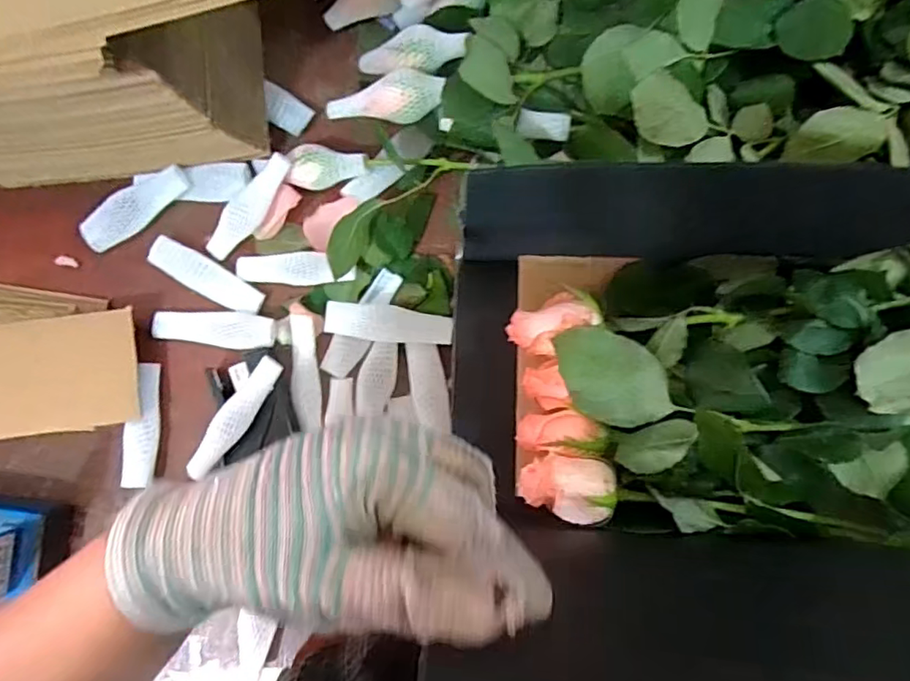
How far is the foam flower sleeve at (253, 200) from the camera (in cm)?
42.2
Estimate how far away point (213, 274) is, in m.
0.429
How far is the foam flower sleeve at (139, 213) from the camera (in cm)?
42.7
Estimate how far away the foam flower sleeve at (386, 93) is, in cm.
38.7
